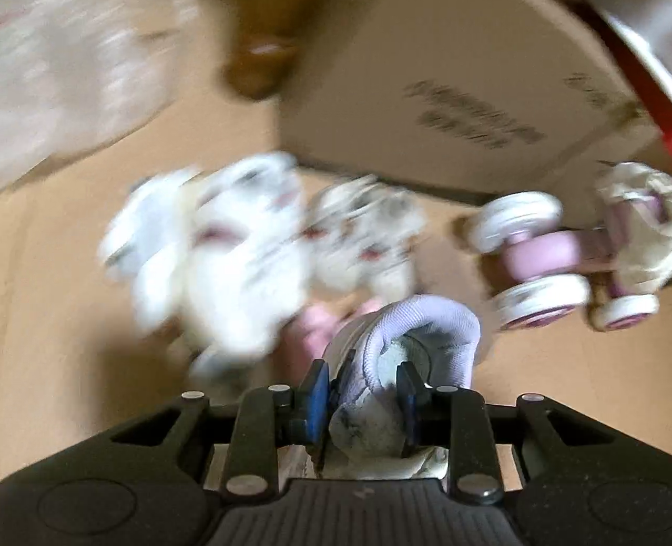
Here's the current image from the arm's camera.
**Question:** How much further from the camera does the surface at <422, 222> appear to be than the surface at <110, 78>? Measure in m. Tell me briefly.
**Answer:** 0.119 m farther.

